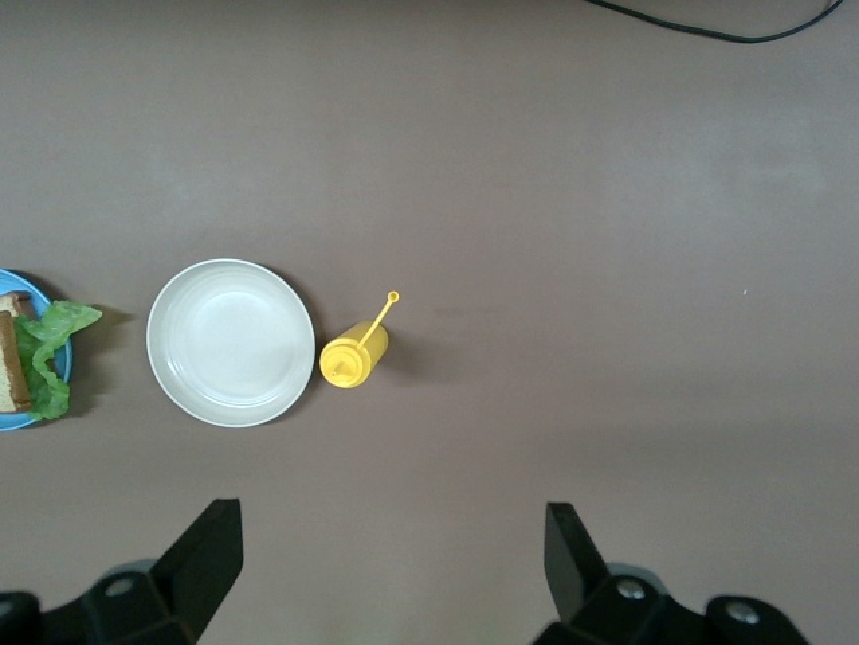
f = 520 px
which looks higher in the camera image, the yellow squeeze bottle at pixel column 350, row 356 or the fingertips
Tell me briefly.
In the camera image, the yellow squeeze bottle at pixel column 350, row 356 appears higher than the fingertips.
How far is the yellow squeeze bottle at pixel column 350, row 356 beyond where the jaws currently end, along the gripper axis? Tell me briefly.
About 0.306 m, forward only.
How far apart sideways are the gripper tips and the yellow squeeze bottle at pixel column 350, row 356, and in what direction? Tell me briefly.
Just about 0.060 m to the left.
